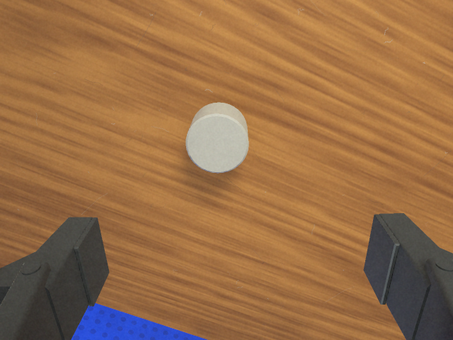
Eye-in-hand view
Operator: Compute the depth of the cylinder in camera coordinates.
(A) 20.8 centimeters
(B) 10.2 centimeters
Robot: A
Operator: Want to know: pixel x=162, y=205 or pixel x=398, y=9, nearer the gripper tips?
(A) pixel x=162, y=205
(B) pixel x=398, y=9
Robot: A
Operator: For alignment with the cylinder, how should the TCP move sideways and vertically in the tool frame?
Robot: Left: 1.0 centimeters; up: 0.3 centimeters
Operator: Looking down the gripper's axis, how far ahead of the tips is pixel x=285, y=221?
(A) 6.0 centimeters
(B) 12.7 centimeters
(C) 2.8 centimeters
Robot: B
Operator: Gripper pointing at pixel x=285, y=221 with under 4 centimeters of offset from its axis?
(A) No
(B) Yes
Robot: A
